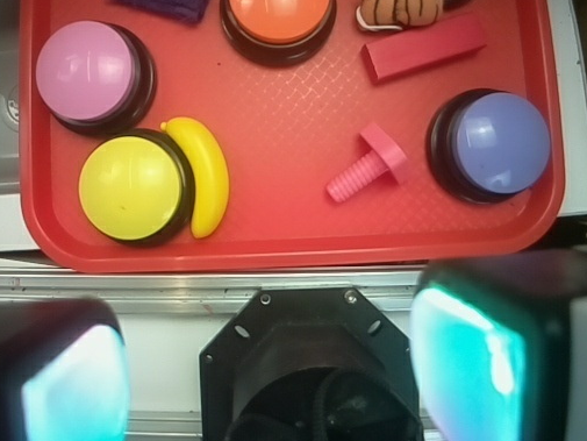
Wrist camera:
**Which side edge of the frame is the small pink toy bolt near [386, 156] closest to: right or left?**
right

**Would turning the camera left swing it away from or toward the pink button near [86, 59]?**
toward

**If the picture loses rows of pixels from its bottom, does the small pink toy bolt near [386, 156] outlast the pink button near [86, 59]?**
no

**After rotating the image 360 degrees, does the pink button near [86, 59] appear to the left of the small pink toy bolt near [386, 156]?**
yes

**If the image is read out row by row starting from the top, is the pink button near [86, 59] reached after the small pink toy bolt near [386, 156]?**
no

